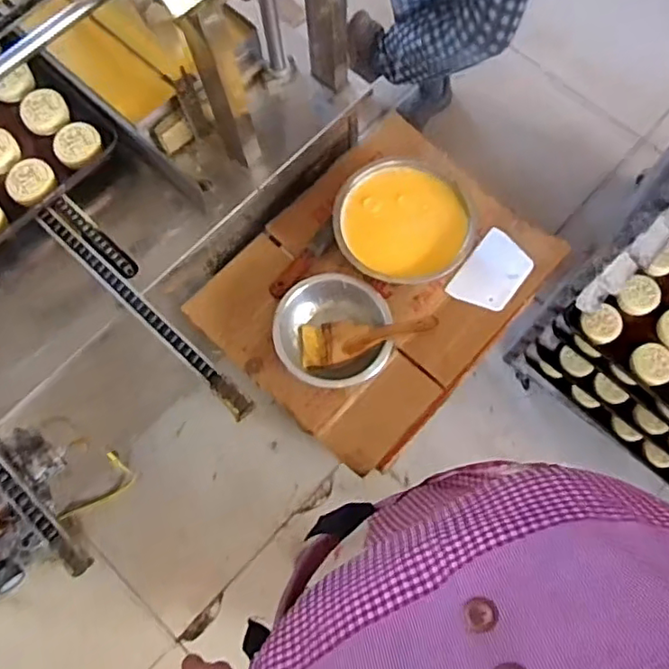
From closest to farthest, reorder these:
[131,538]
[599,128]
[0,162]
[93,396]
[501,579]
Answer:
[501,579] < [0,162] < [93,396] < [131,538] < [599,128]

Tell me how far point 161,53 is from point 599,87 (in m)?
1.876

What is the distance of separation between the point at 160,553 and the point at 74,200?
848 mm

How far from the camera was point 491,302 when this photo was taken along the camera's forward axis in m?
1.033

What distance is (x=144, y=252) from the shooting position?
3.383ft

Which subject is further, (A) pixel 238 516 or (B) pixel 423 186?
(A) pixel 238 516

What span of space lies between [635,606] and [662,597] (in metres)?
0.011

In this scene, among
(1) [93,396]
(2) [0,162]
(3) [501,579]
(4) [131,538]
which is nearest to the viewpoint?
(3) [501,579]

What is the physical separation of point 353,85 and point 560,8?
1571 mm

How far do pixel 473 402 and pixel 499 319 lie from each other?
488 mm

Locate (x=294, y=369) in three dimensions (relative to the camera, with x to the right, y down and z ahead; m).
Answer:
(-0.063, 0.054, 0.964)

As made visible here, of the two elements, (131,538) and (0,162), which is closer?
(0,162)

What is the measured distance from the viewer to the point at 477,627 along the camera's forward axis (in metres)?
0.286

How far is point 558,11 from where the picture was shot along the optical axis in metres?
2.206

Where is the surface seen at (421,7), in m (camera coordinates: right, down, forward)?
(0.195, -0.734, 1.383)

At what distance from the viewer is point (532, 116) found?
1685mm

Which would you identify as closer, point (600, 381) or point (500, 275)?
point (500, 275)

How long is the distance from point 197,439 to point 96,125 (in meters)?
0.777

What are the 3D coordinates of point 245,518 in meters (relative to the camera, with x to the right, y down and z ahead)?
(-0.209, 0.434, 1.448)

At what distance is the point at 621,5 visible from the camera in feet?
7.067

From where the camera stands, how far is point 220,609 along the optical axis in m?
1.387

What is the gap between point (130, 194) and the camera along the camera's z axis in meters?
1.027

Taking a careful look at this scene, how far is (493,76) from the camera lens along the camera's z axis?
65.95 inches
